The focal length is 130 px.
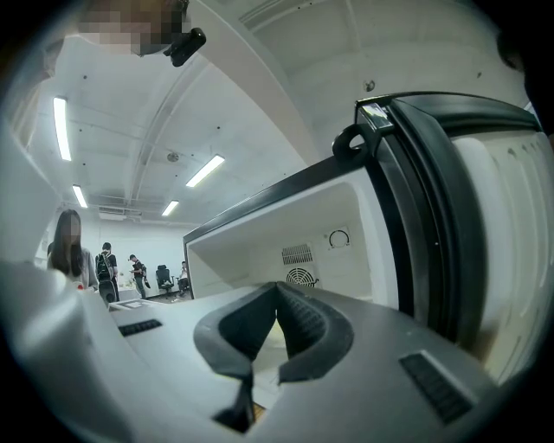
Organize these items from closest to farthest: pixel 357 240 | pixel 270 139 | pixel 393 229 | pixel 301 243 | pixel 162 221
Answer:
pixel 393 229 → pixel 357 240 → pixel 301 243 → pixel 270 139 → pixel 162 221

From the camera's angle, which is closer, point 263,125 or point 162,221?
point 263,125

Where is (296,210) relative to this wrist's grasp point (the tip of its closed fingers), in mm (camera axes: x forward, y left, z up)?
(43, -29, 63)

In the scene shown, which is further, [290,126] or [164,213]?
[164,213]

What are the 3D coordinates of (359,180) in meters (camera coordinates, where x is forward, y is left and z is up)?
(0.093, -0.066, 0.032)

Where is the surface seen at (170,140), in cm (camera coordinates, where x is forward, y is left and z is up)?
(200.5, 222.5, 164.2)

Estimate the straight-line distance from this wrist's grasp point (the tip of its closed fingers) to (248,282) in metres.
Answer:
0.33

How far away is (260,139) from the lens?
2845 millimetres

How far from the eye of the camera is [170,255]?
3911 millimetres

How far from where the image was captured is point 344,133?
74 mm

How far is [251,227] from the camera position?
0.19 m

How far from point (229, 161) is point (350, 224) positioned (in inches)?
146.24

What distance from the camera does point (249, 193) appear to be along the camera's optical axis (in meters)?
5.19

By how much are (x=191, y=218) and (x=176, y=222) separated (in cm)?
66.5

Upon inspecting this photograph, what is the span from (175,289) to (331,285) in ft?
17.89

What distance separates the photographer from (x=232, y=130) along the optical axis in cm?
238.3

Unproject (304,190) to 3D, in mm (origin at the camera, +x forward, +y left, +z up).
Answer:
(120, -25, 27)

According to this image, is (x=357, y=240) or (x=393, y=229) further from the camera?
(x=357, y=240)

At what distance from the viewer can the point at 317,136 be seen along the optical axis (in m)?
2.93

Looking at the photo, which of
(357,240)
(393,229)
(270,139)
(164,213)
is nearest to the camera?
(393,229)

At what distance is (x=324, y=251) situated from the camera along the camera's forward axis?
301 mm

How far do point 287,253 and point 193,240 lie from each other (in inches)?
9.49

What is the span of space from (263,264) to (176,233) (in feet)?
18.26

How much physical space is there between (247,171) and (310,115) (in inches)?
94.92

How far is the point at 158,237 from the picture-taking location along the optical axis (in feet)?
12.47

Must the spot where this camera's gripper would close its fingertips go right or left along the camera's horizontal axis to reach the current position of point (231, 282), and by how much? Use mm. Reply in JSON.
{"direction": "left", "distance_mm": 125}

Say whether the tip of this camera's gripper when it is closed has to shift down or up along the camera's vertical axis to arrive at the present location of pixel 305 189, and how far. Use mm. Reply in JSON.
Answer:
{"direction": "up", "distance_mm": 82}
